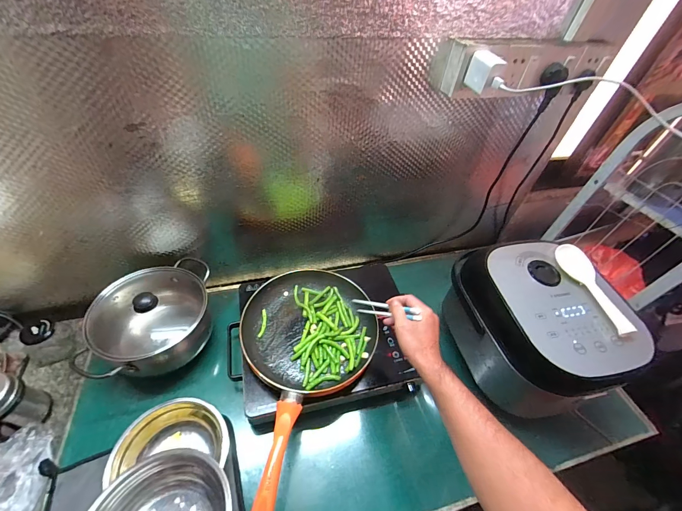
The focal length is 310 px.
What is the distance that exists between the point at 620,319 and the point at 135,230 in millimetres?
962

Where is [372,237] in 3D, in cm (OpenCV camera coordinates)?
(9.2, -5.3, 89.8)

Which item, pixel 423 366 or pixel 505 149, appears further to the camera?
pixel 505 149

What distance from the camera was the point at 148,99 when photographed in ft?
1.62

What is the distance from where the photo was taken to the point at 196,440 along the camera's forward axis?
0.59 m

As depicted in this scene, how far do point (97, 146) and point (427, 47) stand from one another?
0.60 m

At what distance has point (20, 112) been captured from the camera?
45.9 centimetres

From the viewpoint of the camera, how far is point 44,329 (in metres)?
0.64

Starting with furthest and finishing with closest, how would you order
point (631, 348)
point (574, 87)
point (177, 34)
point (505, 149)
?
1. point (505, 149)
2. point (574, 87)
3. point (631, 348)
4. point (177, 34)

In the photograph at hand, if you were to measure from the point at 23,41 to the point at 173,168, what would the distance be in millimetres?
236

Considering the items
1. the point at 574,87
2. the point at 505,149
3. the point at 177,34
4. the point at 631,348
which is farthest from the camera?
the point at 505,149

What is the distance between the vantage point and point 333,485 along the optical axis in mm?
560

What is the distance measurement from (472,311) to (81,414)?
2.668ft

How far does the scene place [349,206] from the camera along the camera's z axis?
2.531 feet

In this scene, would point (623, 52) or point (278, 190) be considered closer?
point (278, 190)

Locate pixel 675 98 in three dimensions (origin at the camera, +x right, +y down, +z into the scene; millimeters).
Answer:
(898, -422, 820)

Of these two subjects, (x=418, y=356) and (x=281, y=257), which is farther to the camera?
(x=281, y=257)

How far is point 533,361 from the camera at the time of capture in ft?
1.73

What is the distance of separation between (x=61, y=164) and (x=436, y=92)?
0.70m

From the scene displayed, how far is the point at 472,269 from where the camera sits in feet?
2.16

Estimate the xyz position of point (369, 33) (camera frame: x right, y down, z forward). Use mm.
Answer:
(47, -365, 502)

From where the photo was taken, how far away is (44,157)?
509 millimetres

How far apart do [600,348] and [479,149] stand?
0.50 metres
